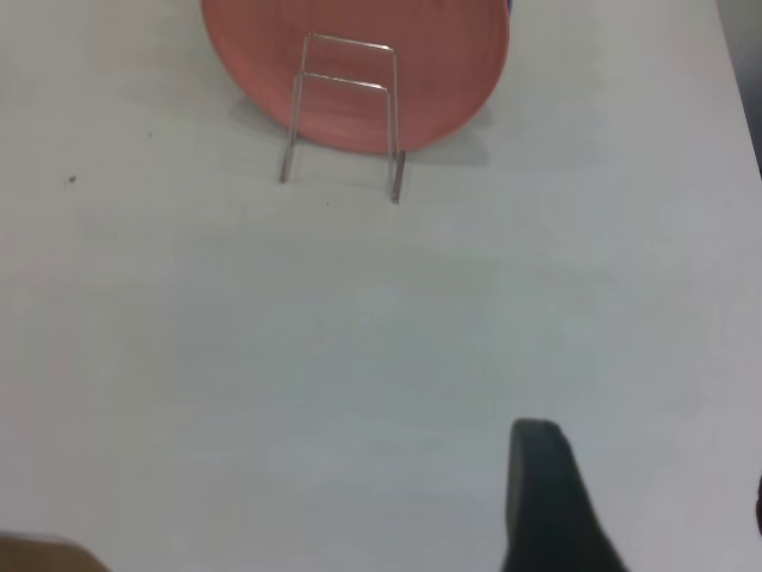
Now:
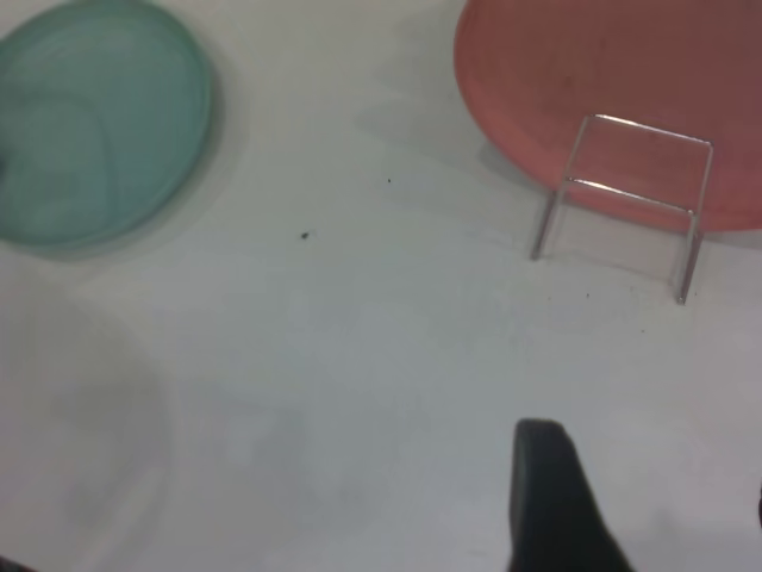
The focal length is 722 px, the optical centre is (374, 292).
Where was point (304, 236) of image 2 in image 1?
[70, 180]
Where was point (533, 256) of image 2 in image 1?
[282, 179]
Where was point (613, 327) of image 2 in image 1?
[349, 224]
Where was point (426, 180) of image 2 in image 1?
[185, 132]
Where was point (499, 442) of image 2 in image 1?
[269, 316]
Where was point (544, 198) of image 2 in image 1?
[285, 140]
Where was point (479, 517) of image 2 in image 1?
[257, 374]
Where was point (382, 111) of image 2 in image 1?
[140, 83]
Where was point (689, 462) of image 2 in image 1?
[416, 307]
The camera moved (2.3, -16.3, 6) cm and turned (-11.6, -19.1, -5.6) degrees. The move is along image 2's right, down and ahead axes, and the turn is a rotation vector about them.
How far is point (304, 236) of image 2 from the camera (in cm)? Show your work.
In image 1: (70, 180)
Lens distortion: small
With the camera's turn undone = (70, 180) rotated by (11.6, 19.1, 5.6) degrees = (337, 20)
Shift in y = 20 - 236 = -216 px
Pixels from centre = 20 - 292 = -272 px
Depth = (focal length · move down - pixels from centre · move ahead) / shift = (722 · (-16.3) - (-272) · 6) / (-216) = (-11768.6 - (-1632)) / (-216) = -10136.6 / (-216) = 46.9 cm
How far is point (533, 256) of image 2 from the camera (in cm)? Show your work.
In image 1: (282, 179)
Lens distortion: small
With the camera's turn undone = (282, 179) rotated by (11.6, 19.1, 5.6) degrees = (548, 21)
Shift in y = 21 - 256 = -235 px
Pixels from centre = 21 - 292 = -271 px
Depth = (focal length · move down - pixels from centre · move ahead) / shift = (722 · (-16.3) - (-271) · 6) / (-235) = (-11768.6 - (-1626)) / (-235) = -10142.6 / (-235) = 43.2 cm
